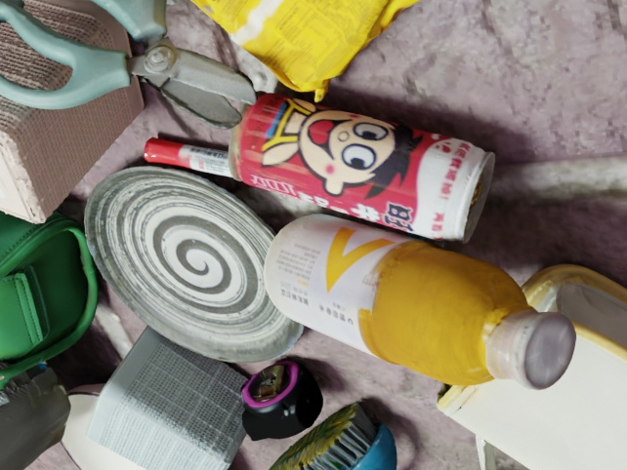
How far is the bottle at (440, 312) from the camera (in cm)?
47.9
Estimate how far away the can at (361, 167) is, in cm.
48.2
